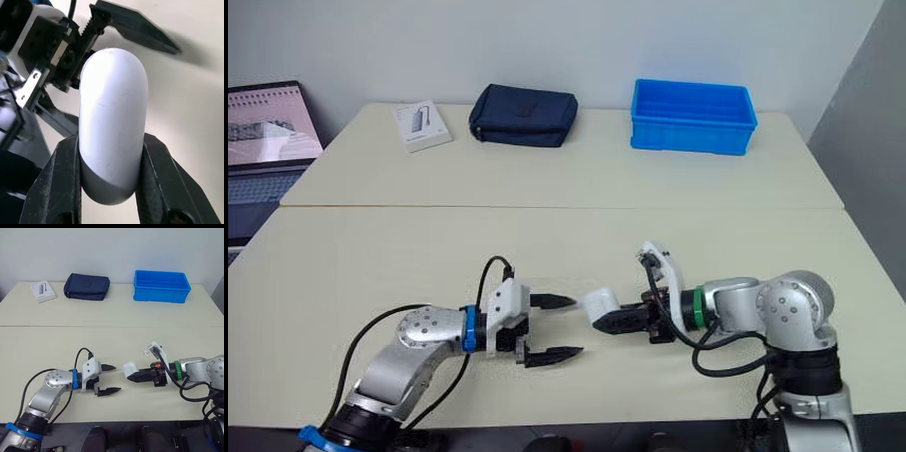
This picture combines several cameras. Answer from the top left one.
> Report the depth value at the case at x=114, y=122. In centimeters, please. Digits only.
6.9
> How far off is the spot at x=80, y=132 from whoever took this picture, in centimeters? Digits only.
7.5
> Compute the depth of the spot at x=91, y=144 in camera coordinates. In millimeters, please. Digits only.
71
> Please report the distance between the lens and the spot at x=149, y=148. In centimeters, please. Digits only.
7.7
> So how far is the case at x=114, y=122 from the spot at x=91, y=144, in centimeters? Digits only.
1.0
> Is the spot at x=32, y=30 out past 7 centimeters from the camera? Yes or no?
Yes
